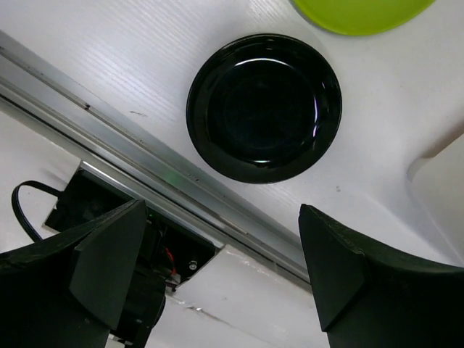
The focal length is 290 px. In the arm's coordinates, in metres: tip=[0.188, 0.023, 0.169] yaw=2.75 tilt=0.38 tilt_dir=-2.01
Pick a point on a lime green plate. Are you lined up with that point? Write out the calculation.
Lime green plate: pixel (349, 17)
Going straight down, the gripper lands at: (224, 116)
Error right in the image ≈ 0.107 m
Error up in the image ≈ 0.090 m
Image right, in the arm's axes = (cos(yaw), sin(yaw)) = (cos(2.75), sin(2.75)) = (-0.924, 0.382)
Image up, in the arm's axes = (-sin(yaw), cos(yaw)) = (-0.382, -0.924)
Move = error right × image right + error up × image up = 0.107 × (-0.924, 0.382) + 0.090 × (-0.382, -0.924) = (-0.133, -0.042) m
Goal = tip + move = (0.188, 0.023) + (-0.133, -0.042) = (0.055, -0.019) m
Distance to move = √((-0.133)² + (-0.042)²) = 0.139 m
Lined up (within 0.02 m)? 0.139 ≥ 0.02, so no
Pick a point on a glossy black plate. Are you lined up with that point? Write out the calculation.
Glossy black plate: pixel (264, 101)
Going straight down, the gripper lands at: (224, 116)
Error right in the image ≈ 0.040 m
Error up in the image ≈ 0.016 m
Image right, in the arm's axes = (cos(yaw), sin(yaw)) = (cos(2.75), sin(2.75)) = (-0.924, 0.382)
Image up, in the arm's axes = (-sin(yaw), cos(yaw)) = (-0.382, -0.924)
Move = error right × image right + error up × image up = 0.040 × (-0.924, 0.382) + 0.016 × (-0.382, -0.924) = (-0.043, 0.000) m
Goal = tip + move = (0.188, 0.023) + (-0.043, 0.000) = (0.145, 0.023) m
Distance to move = √((-0.043)² + 0.000²) = 0.043 m
Lined up (within 0.02 m)? 0.043 ≥ 0.02, so no
